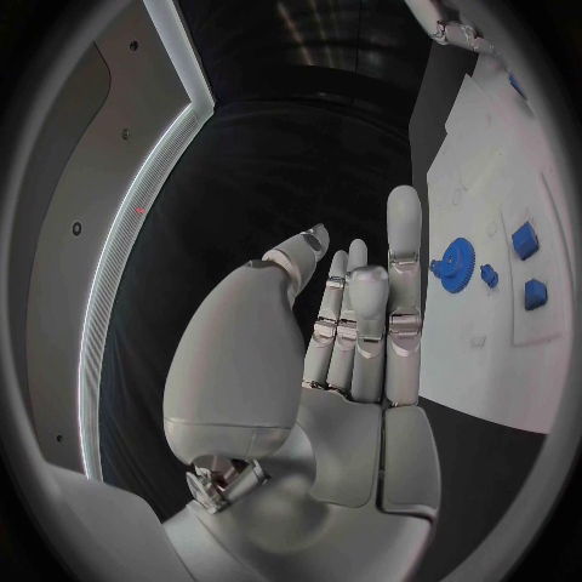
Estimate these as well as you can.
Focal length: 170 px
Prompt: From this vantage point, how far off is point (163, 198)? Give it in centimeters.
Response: 100 cm

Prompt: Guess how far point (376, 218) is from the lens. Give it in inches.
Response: 24 in

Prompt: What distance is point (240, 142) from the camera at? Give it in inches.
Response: 35 in

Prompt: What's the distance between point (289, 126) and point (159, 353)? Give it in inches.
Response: 50 in

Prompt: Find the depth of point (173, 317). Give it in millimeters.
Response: 687 mm

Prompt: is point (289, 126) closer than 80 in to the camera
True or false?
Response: true

